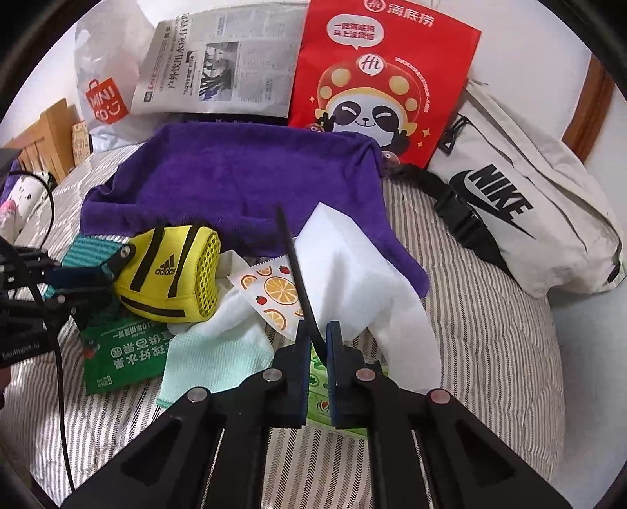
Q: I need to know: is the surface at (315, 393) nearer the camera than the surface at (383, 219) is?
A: Yes.
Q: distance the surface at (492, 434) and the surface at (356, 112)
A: Roughly 36.0 cm.
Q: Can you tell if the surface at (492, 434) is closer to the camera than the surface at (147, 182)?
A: Yes.
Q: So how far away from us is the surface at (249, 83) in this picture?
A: Roughly 27.4 cm.
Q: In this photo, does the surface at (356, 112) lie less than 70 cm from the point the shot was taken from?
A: Yes.
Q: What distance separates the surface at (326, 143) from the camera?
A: Roughly 30.9 cm.
